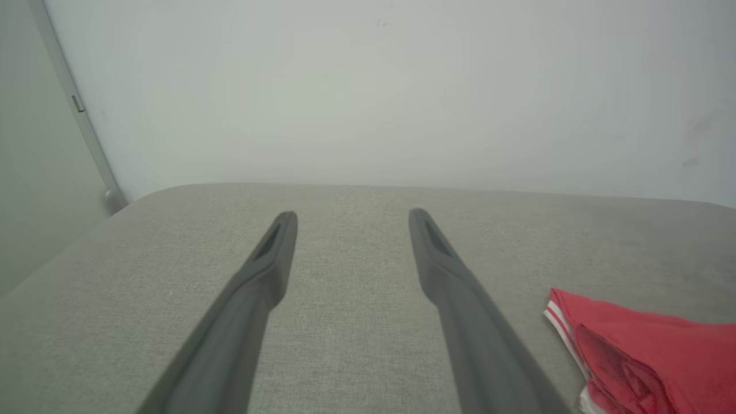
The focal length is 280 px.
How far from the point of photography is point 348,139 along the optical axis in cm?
63.5

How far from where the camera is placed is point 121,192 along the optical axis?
730mm

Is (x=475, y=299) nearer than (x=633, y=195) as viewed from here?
Yes

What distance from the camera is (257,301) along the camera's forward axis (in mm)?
71

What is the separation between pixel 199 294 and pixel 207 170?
0.514 meters

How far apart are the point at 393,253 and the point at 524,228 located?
18.6 centimetres

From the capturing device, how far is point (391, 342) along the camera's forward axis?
0.223 metres

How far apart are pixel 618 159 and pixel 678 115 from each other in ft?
0.476

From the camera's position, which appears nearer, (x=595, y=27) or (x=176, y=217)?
(x=176, y=217)

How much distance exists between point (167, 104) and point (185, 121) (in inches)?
1.89

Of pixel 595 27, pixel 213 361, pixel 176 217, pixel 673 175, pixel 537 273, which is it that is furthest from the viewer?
pixel 673 175

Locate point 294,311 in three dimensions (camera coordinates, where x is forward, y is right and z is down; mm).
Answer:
(246, -62, 99)

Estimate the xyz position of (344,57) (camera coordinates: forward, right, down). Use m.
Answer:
(0.556, -0.041, -0.277)

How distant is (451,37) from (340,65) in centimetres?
22.0

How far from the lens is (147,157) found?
0.682 m

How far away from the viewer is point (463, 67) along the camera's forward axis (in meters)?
0.555

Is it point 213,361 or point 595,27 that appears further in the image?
point 595,27

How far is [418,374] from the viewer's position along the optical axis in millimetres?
202

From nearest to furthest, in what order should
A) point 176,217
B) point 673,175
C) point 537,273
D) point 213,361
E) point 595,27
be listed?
point 213,361 → point 537,273 → point 176,217 → point 595,27 → point 673,175

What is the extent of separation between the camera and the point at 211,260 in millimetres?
303

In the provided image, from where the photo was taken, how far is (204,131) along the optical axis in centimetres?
64.2

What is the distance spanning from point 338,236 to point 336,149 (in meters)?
0.345

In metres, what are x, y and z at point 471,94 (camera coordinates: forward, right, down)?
(0.579, 0.219, -0.214)
